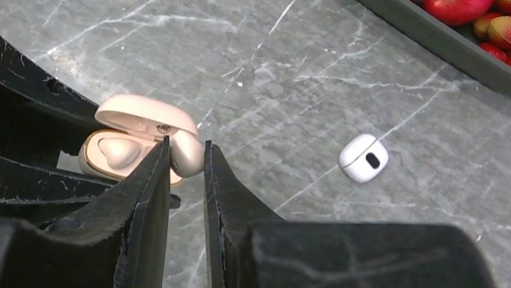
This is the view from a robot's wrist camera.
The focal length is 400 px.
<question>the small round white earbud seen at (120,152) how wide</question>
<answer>I'd put it at 1.6 cm.</answer>
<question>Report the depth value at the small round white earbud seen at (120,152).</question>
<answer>Approximately 18.6 cm.</answer>
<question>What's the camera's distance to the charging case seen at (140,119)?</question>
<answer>Roughly 19.3 cm from the viewpoint.</answer>
